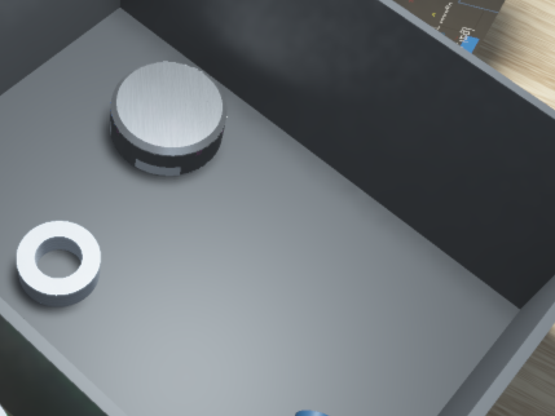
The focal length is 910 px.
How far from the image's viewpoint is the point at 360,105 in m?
0.63

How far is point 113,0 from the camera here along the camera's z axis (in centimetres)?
72.3

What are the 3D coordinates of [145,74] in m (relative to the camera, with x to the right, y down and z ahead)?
(-0.097, -0.099, 0.664)

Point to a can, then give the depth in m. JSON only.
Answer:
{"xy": [167, 118], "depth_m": 0.647}

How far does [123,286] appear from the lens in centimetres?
61.1

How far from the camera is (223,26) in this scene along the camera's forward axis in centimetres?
66.7

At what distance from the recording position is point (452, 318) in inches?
25.37

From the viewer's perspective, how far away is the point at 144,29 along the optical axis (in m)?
0.73

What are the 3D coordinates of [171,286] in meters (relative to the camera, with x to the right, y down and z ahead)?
(-0.072, 0.054, 0.618)

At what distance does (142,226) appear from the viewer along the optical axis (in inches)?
25.09

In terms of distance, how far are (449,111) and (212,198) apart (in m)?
0.18

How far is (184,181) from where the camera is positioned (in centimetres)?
66.3
